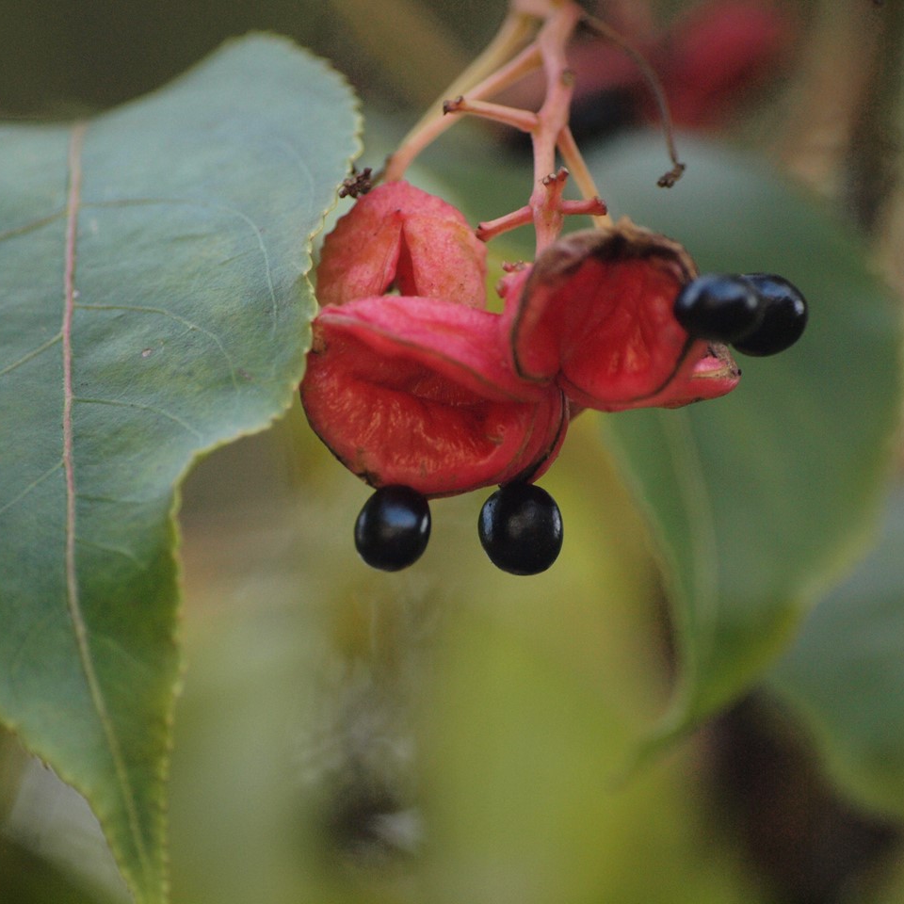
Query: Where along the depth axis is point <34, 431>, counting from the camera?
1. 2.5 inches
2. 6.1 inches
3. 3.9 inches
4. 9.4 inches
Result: 3
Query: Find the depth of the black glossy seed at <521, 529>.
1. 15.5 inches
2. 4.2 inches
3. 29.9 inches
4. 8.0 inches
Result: 2
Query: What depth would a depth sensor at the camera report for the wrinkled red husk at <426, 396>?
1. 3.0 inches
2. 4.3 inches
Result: 2
